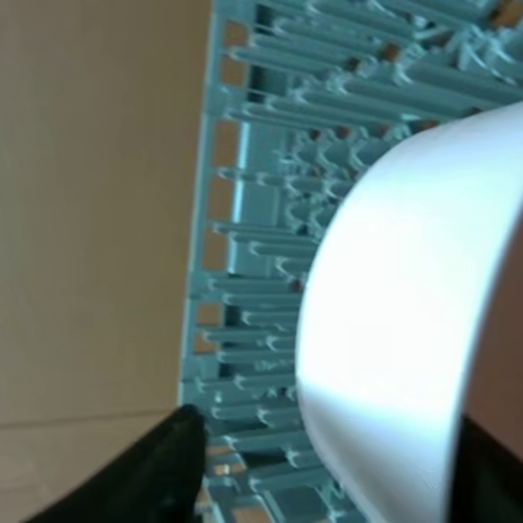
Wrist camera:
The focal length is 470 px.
(1) Should the end effector go left or right so it's aligned with the small white bowl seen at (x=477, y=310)?
Solution: Right
(2) wrist camera: gripper needs up or down to point at the small white bowl?
Solution: Up
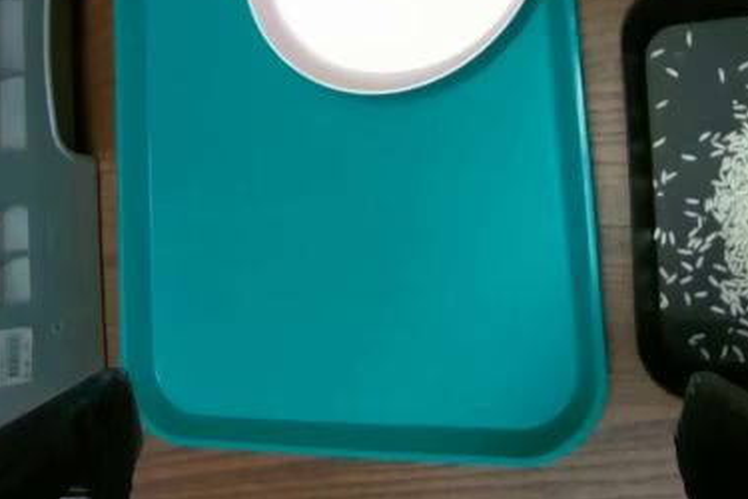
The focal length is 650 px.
(3) Should the end effector go left or right so it's aligned with the teal tray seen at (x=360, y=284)?
Solution: Left
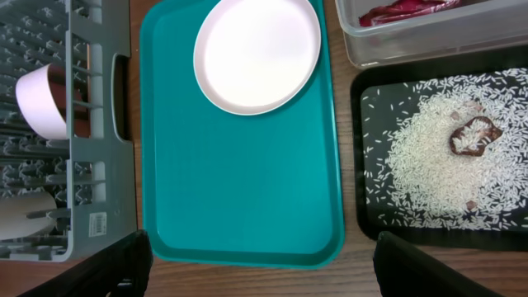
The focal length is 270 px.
(4) Should the end effector go left or right so it's aligned with the teal tray seen at (x=242, y=205)?
Solution: Left
